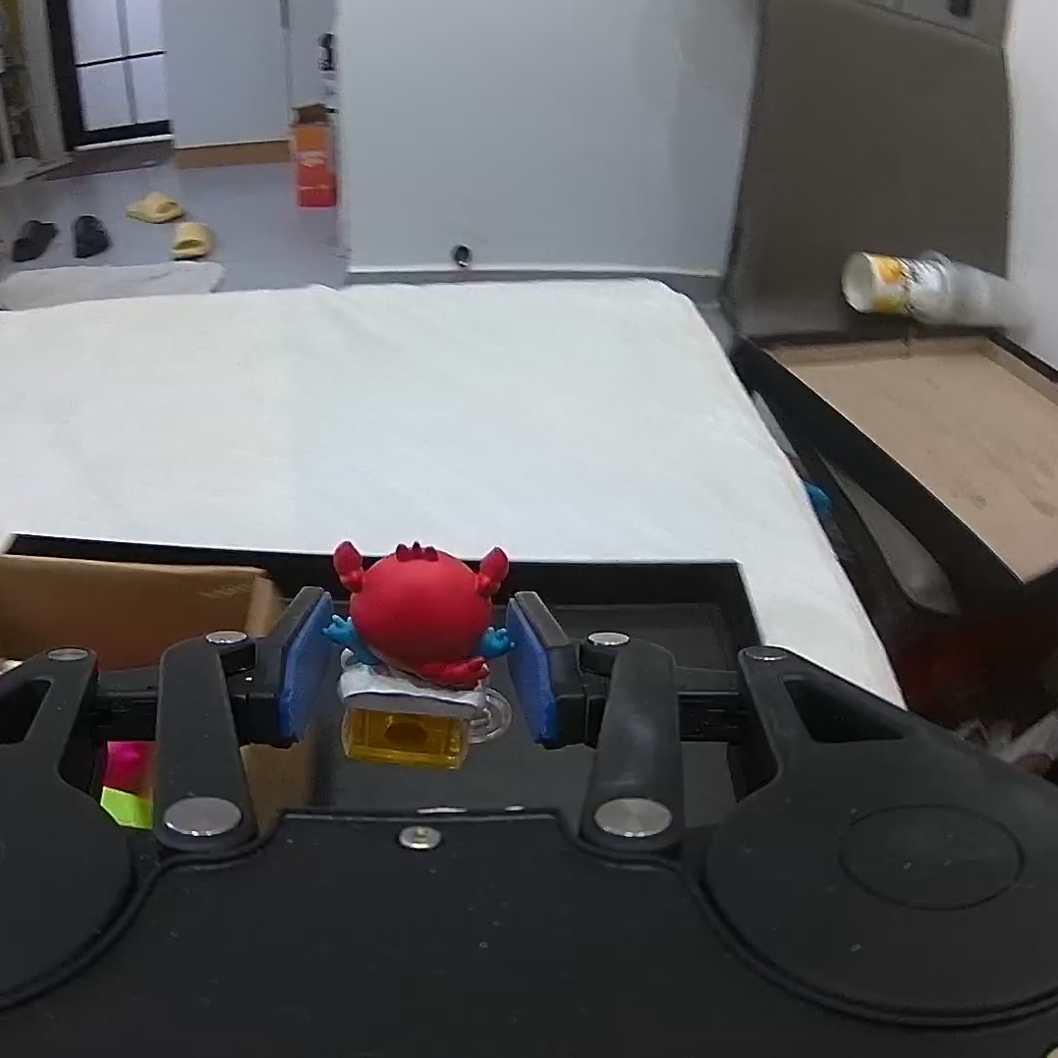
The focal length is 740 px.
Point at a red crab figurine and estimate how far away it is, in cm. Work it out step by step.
Position in the image: (417, 612)
Opposite edges: (417, 676), (425, 546)
Size in pixels = √((425 - 417)² + (676 - 546)²) = 130 px
True size ≈ 2.2 cm
Depth = focal length · true size / size in pixels = 740 · 2.2 / 130 = 12.5 cm
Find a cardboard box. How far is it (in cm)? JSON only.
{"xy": [308, 138], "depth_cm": 195.5}
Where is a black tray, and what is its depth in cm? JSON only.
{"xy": [691, 607], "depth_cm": 35.2}
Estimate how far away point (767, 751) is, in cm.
6.7
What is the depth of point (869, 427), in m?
0.514
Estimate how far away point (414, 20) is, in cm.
128.0
